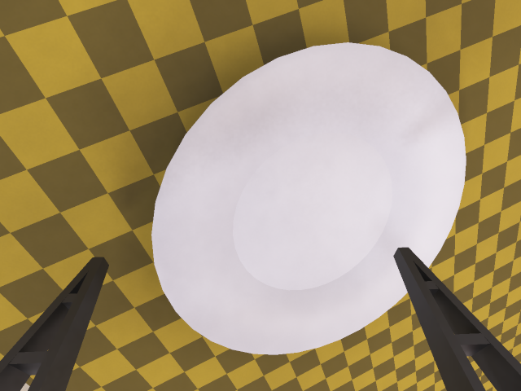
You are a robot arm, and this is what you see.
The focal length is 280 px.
Q: find the forward offset of the plate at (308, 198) from the fingertips along the gripper's pointing direction
Give it in mm. Leave out the unit.
A: 36
Q: Could you tell me how far to the left or right the surface at (399, 238) is from the fingers (mm)? Leave out the unit. Use signs: + is right.
A: +83
Q: am i left of the plate
A: yes
Q: The surface at (479, 94) — how far ahead of the fingertips along the approach axis (mm)? Leave out the unit.
A: 78
